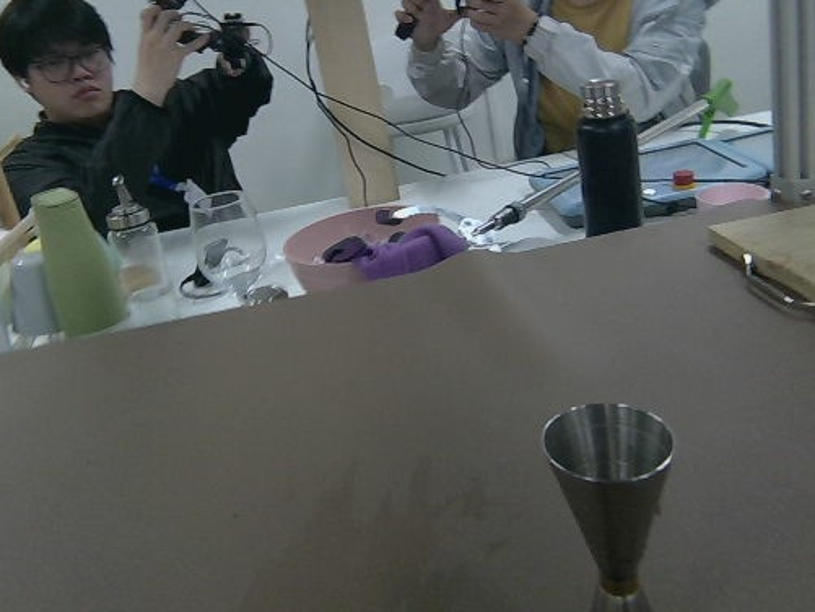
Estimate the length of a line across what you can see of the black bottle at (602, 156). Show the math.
Real span ≈ 6.5 cm
Edge pixels: (578, 159), (636, 154)
Apparent span = √((636 − 578)² + (159 − 154)²) = 58 px
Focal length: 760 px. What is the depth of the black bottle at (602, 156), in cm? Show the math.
Distance = focal length × real span ÷ apparent span = 760 × 6.5 ÷ 58 = 85.2 cm
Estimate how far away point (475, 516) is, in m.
0.42
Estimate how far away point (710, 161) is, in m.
1.16
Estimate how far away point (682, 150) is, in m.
1.23
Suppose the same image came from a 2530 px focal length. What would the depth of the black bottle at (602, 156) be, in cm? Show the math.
Distance = focal length × real span ÷ apparent span = 2530 × 6.5 ÷ 58 = 283.5 cm
